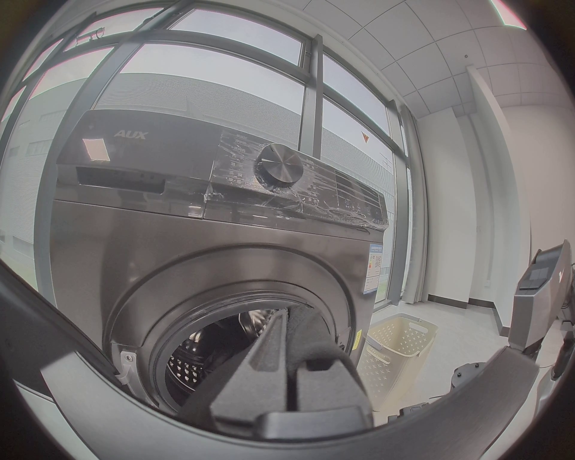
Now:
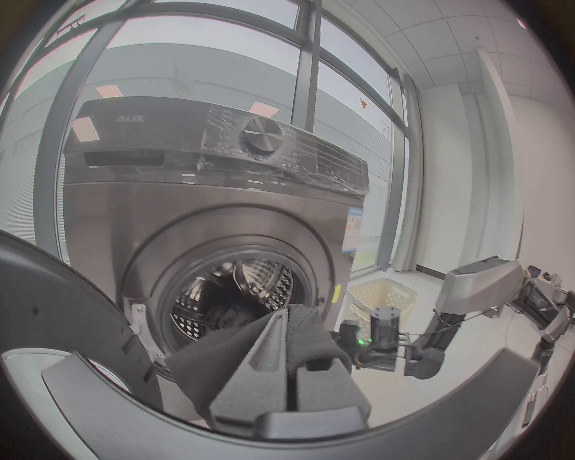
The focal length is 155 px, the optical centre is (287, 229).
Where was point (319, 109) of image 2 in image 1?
[324, 145]
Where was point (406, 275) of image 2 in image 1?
[418, 306]
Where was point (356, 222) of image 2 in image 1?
[376, 260]
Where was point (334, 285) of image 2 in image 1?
[355, 331]
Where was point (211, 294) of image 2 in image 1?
[213, 337]
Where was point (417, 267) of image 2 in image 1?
[429, 297]
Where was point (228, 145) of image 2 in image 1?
[242, 173]
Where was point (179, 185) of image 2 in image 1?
[184, 219]
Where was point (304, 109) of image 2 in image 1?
[311, 145]
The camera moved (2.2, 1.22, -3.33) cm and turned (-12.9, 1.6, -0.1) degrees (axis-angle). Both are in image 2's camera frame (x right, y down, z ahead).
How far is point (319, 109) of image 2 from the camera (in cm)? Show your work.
Match in image 1: (324, 145)
Lens distortion: too large to triangulate
Depth ~ 97.2 cm
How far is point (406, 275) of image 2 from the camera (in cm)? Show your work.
Match in image 1: (418, 306)
Lens distortion: too large to triangulate
Depth ~ 167.1 cm
